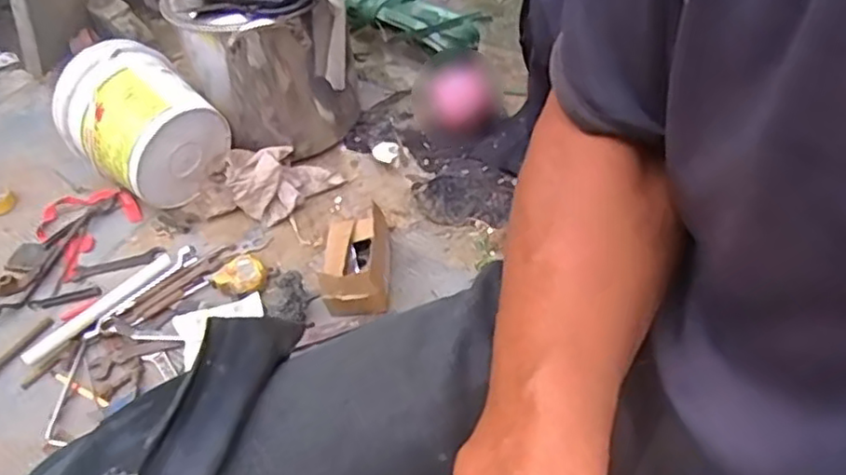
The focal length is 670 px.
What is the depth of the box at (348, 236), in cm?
92.0
